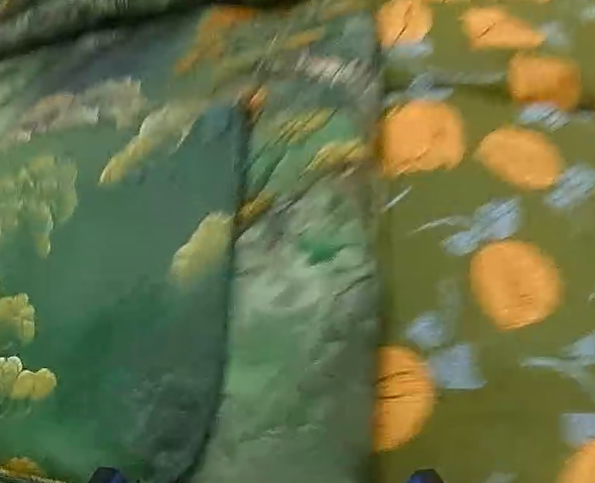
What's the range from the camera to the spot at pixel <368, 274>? 12.8 cm
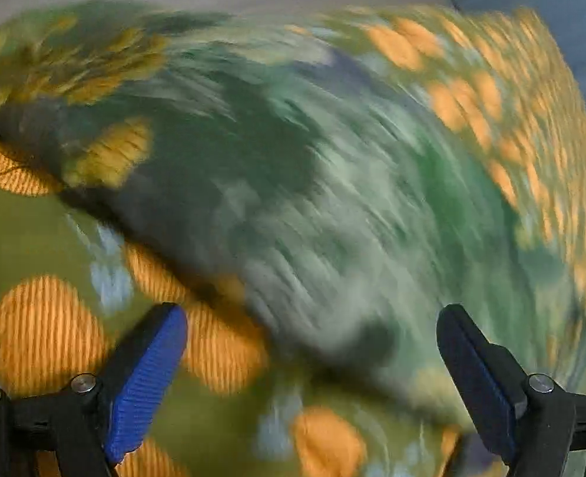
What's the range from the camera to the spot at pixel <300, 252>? 12.4 cm
